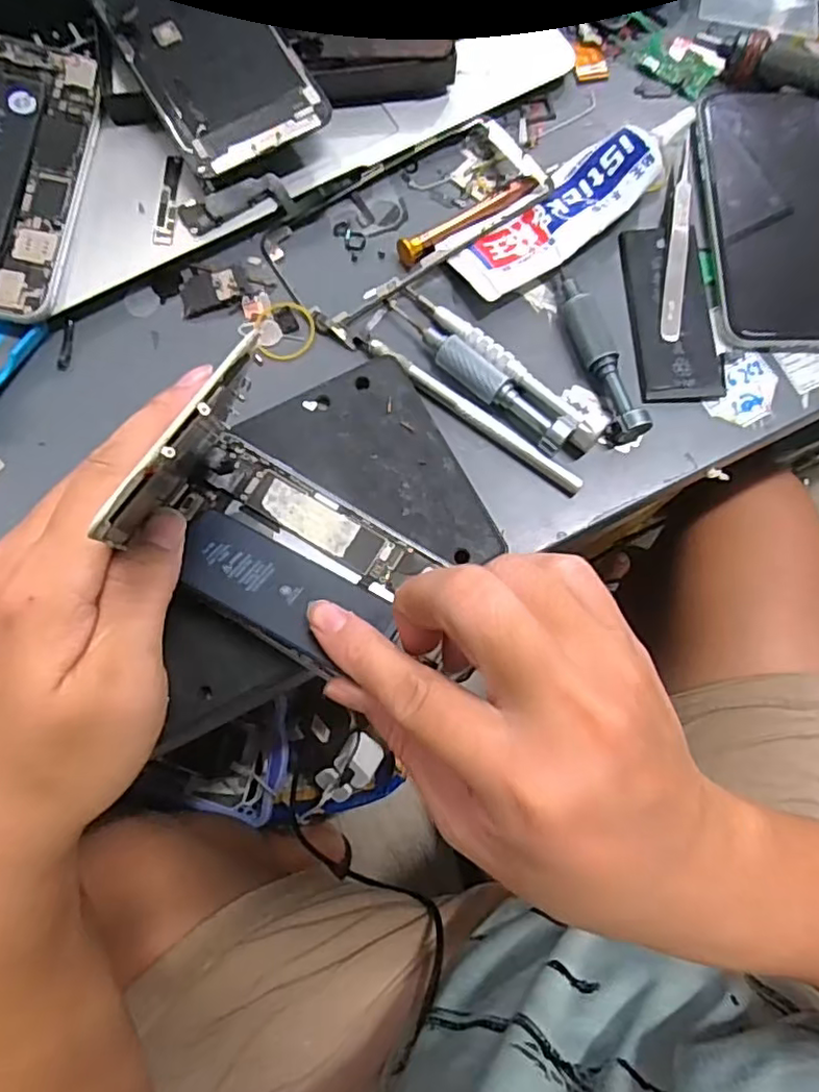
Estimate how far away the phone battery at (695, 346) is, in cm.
31.4
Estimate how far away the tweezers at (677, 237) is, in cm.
32.4
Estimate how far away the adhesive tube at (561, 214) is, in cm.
31.8
